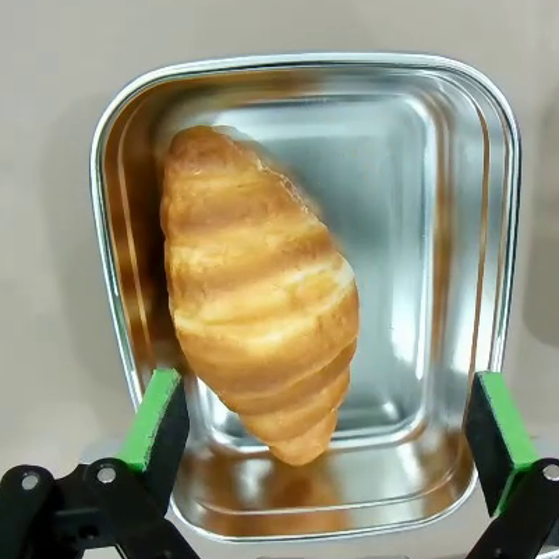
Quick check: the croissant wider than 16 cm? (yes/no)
No.
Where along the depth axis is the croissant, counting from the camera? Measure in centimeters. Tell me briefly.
16.4 cm from the camera.
